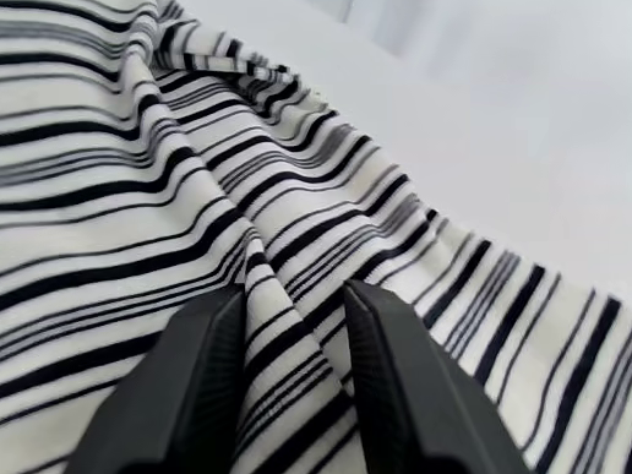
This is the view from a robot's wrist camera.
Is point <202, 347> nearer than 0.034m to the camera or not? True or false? False
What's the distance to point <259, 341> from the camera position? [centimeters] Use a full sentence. The range from the camera to point <259, 341> is 8.5cm.
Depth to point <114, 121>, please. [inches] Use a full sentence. Point <114, 121> lies at roughly 4.6in from the camera.
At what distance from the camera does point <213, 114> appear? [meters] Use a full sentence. The camera sees point <213, 114> at a depth of 0.138m.
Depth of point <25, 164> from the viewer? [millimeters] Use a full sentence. The camera is separated from point <25, 164> by 100mm.
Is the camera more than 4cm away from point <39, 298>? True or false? True
